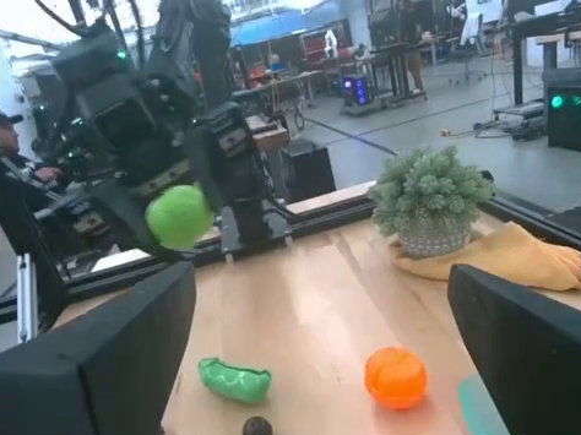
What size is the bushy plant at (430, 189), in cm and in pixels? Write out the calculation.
Real size ≈ 14.5 cm
Endpoints: (369, 196), (490, 183)
Apparent size = √((490 - 369)² + (196 - 183)²) = 122 px
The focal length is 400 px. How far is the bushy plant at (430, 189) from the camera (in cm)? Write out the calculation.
Distance from the camera = focal length · real size / apparent size = 400 · 14.5 / 122 = 47.5 cm
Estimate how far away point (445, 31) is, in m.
5.104
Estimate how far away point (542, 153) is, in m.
3.150
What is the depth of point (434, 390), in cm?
34.5
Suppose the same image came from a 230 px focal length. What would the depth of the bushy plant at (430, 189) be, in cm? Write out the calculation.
Distance from the camera = focal length · real size / apparent size = 230 · 14.5 / 122 = 27.3 cm
